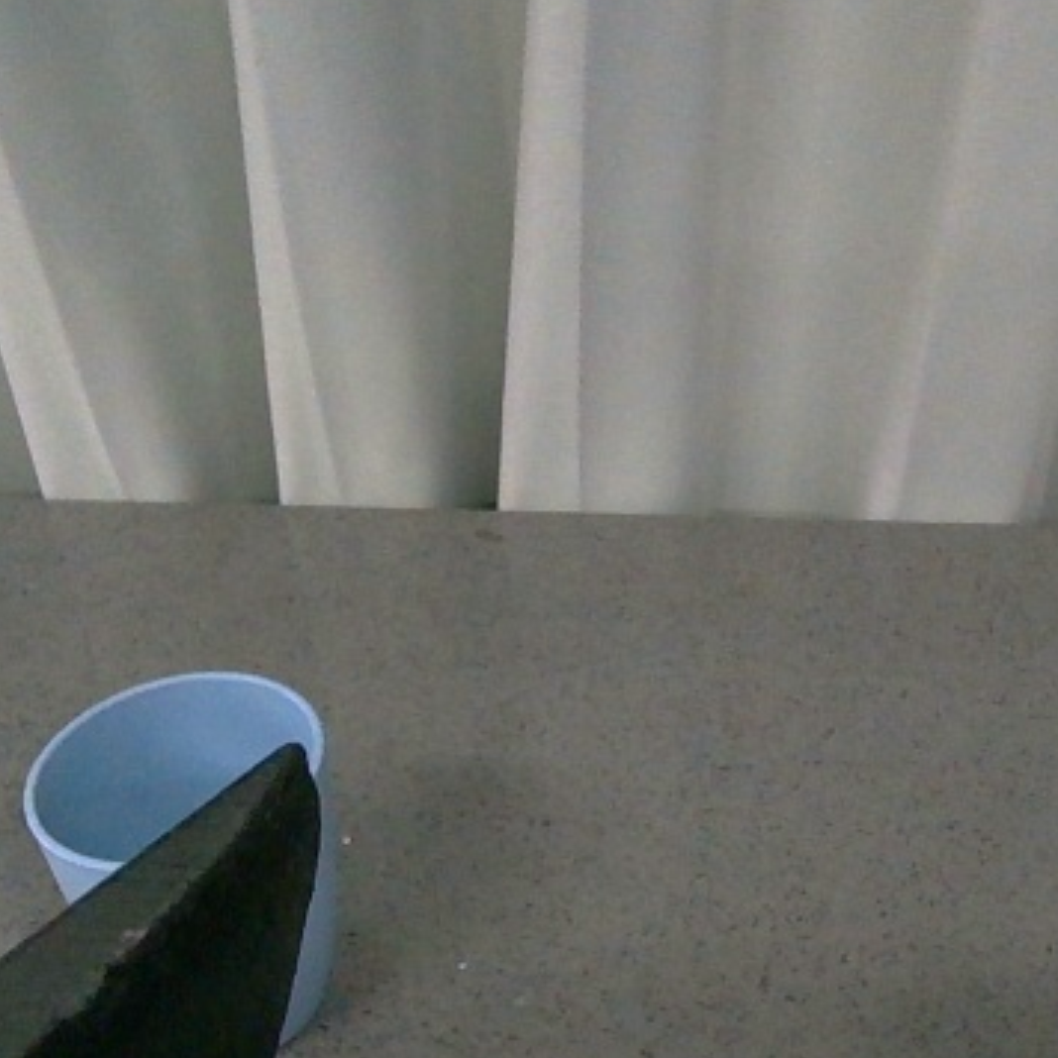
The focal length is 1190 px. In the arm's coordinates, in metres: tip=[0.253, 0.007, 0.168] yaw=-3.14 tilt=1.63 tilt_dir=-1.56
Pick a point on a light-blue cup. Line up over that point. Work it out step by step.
Light-blue cup: at (132, 774)
Where the gripper would land: below the image
Gap right in the image ≈ -0.177 m
Gap up in the image ≈ 0.209 m
Image right, in the arm's axes = (cos(yaw), sin(yaw)) = (cos(-3.14), sin(-3.14)) = (-1.000, -0.002)
Image up, in the arm's axes = (-sin(yaw), cos(yaw)) = (0.002, -1.000)
Move = gap right × image right + gap up × image up = -0.177 × (-1.000, -0.002) + 0.209 × (0.002, -1.000) = (0.177, -0.209) m
Goal = tip + move = (0.253, 0.007) + (0.177, -0.209) = (0.430, -0.202) m
Distance to move = √(0.177² + (-0.209)²) = 0.274 m
Lined up before the move (within 0.02 m)? 0.274 ≥ 0.02, so no
